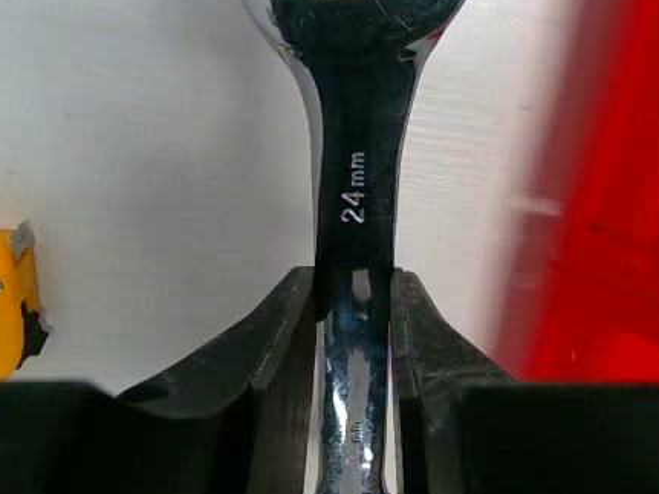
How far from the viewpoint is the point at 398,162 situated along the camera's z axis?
0.123m

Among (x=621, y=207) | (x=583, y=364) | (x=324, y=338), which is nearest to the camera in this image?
(x=324, y=338)

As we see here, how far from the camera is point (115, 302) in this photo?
0.214 metres

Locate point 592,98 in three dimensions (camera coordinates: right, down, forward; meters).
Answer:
(0.092, -0.052, 0.200)

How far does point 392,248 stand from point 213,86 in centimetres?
8.7

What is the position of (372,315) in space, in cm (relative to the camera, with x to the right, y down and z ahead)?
(1.0, 1.6, 13.9)

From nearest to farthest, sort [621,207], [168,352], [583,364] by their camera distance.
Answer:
[621,207] < [583,364] < [168,352]

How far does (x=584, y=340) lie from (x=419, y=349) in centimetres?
12.3

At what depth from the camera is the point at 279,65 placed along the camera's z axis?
18.4 cm

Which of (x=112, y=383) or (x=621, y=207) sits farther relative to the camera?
(x=112, y=383)

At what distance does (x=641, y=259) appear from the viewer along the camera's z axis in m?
0.173

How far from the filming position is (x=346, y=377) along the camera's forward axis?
0.473 feet

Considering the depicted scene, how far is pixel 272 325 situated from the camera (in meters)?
0.107

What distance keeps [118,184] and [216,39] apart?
5.6 cm

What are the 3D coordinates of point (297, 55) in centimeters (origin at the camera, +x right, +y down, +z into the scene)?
(-0.6, -3.5, 11.0)

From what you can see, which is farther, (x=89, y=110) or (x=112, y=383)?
(x=112, y=383)

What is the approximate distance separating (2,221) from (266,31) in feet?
0.427

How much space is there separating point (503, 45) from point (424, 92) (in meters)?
0.030

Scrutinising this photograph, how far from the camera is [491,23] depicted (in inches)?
7.28

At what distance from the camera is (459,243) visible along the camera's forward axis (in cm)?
22.0

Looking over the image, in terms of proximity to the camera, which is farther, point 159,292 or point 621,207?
point 159,292

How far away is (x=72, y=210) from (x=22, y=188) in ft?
0.051

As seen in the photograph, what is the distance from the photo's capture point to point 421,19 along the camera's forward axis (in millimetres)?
105
